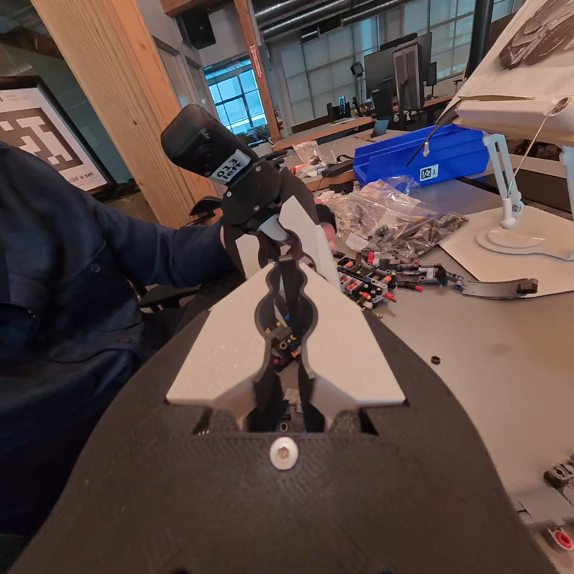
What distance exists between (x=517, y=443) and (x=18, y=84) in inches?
45.95

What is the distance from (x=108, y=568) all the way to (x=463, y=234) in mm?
484

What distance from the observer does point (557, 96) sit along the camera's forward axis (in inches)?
7.81

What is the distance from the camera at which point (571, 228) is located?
33.0 cm

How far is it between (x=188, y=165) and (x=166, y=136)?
0.90 inches

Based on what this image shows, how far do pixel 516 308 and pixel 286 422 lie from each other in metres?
0.266

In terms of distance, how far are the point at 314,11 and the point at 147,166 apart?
20.967ft

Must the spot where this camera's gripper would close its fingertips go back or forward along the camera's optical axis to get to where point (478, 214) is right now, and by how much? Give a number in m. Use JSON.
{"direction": "forward", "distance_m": 0.273}

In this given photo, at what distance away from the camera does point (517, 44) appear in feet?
0.889

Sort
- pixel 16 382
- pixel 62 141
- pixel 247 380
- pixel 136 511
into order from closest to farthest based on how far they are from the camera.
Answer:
pixel 136 511 → pixel 247 380 → pixel 16 382 → pixel 62 141

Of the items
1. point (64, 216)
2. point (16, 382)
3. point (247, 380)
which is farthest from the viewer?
point (64, 216)

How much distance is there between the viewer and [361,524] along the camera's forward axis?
0.041 meters

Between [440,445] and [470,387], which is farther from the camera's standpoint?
[470,387]

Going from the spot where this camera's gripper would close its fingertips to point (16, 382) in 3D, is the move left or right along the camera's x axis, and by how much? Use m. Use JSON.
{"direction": "left", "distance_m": 0.290}

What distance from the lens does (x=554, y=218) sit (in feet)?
1.177

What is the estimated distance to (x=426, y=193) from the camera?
22.41 inches

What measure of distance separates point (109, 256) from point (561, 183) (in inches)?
31.99

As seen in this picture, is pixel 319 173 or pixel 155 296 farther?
pixel 319 173

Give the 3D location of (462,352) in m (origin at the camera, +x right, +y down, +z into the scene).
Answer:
(0.171, 0.063, 0.234)

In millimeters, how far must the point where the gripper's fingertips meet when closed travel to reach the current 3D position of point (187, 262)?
345

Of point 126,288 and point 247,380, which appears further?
point 126,288

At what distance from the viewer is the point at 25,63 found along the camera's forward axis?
97.82 inches

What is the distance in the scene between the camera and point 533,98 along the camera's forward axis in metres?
0.222

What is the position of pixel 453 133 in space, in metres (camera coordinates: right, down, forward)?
(0.479, -0.441, 0.691)

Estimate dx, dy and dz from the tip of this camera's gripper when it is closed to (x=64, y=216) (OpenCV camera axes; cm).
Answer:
(-31.5, -8.5, 18.8)

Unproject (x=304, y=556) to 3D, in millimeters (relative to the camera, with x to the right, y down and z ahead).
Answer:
(3, 42, 38)

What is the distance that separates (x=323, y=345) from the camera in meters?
0.079
